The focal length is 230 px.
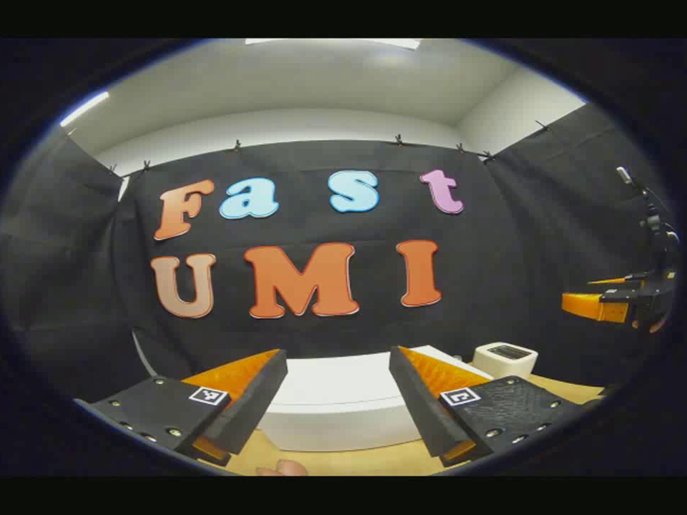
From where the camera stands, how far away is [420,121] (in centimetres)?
164.9

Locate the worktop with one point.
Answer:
[365, 461]

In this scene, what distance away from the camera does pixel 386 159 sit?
0.910m

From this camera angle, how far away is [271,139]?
142.1cm

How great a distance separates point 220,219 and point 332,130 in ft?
4.074

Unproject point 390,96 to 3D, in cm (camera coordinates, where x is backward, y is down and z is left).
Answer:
(-147.7, -156.1, -43.1)

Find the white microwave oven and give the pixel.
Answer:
(335, 412)

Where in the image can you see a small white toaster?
(504, 358)

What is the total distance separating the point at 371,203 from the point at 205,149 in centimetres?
141.5

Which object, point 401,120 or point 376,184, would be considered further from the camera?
point 401,120

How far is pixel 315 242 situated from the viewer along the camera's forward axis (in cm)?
80.7

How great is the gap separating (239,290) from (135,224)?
72.1 centimetres

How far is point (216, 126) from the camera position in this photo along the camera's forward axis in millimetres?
1377

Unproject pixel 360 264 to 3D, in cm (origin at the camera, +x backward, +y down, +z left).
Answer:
(-80.5, 2.7, -6.0)

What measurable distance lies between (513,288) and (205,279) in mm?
1329

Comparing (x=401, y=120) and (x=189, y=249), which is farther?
(x=401, y=120)

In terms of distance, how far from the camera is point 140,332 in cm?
67.0

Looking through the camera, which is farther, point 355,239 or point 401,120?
point 401,120

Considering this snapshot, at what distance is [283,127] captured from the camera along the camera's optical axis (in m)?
1.454

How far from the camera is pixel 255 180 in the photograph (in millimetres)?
837
